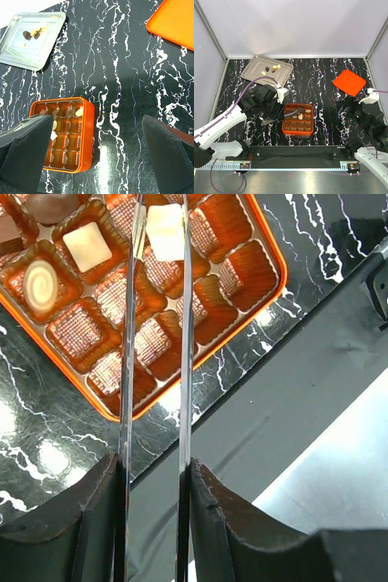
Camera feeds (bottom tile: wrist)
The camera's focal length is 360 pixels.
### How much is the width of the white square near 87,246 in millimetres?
26

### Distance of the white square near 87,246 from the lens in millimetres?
257

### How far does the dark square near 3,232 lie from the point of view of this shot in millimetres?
224

